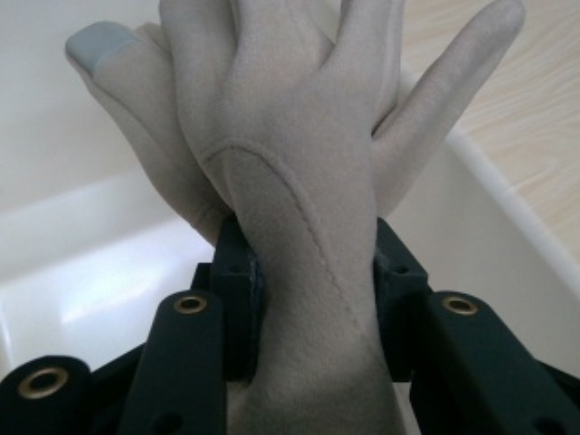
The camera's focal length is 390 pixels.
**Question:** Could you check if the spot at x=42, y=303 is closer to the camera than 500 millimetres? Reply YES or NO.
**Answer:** YES

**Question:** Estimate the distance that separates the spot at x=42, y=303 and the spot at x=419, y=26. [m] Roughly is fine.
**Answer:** 0.42 metres

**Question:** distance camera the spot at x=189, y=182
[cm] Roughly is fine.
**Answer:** 12 centimetres

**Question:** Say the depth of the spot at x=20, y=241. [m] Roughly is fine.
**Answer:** 0.25 metres

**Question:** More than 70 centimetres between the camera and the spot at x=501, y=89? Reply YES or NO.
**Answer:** NO

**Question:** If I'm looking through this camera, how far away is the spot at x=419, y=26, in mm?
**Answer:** 414 millimetres

